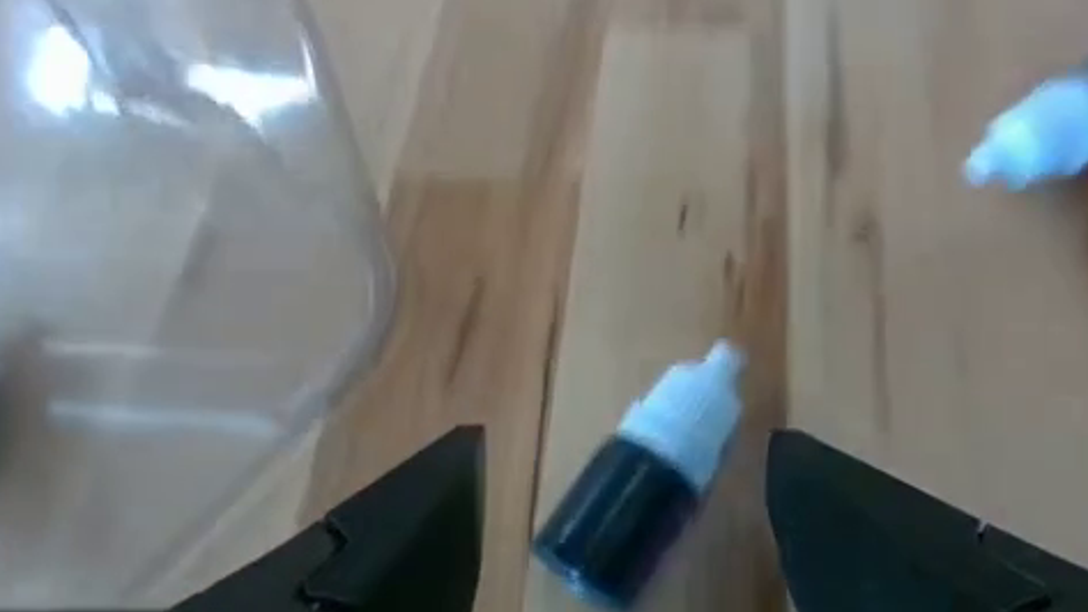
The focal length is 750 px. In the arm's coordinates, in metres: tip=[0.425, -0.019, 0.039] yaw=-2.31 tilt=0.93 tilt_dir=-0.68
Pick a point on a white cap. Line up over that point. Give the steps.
White cap: pixel (684, 412)
Where the gripper would land: (641, 489)
Error right in the picture ≈ 0.007 m
Error up in the picture ≈ 0.013 m
Picture right, in the arm's axes = (cos(yaw), sin(yaw)) = (cos(-2.31), sin(-2.31)) = (-0.674, -0.739)
Picture up, in the arm's axes = (-sin(yaw), cos(yaw)) = (0.739, -0.674)
Move = error right · picture right + error up · picture up = 0.007 · (-0.674, -0.739) + 0.013 · (0.739, -0.674) = (0.005, -0.014) m
Goal = tip + move = (0.425, -0.019) + (0.005, -0.014) = (0.430, -0.033) m
Length of the move = √(0.005² + (-0.014)²) = 0.015 m
Lined up already (within 0.02 m)? 0.015 < 0.02, so yes
